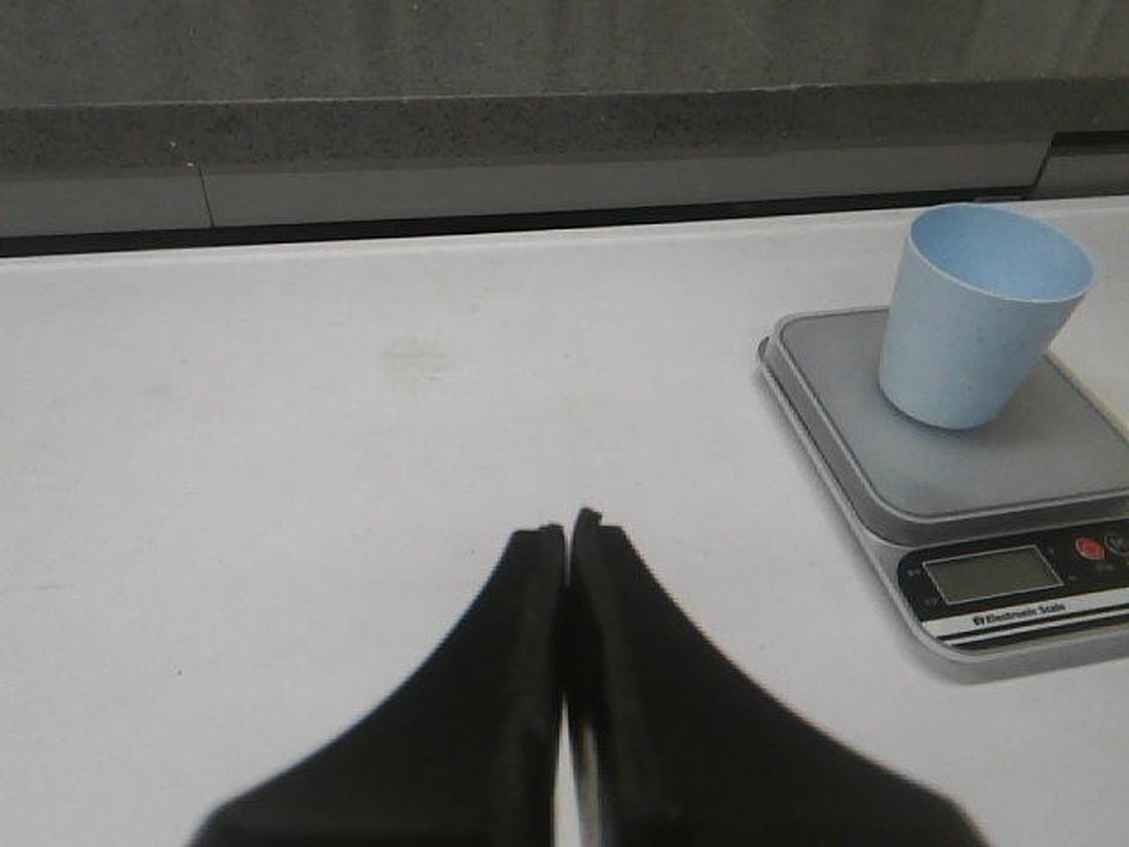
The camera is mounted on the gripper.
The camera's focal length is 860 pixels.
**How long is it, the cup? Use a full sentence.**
A ruler laid along the cup would read about 10.1 cm.

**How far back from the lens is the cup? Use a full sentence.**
The cup lies at roughly 35.4 cm from the camera.

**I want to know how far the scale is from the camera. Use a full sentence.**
The scale lies at roughly 38.8 cm from the camera.

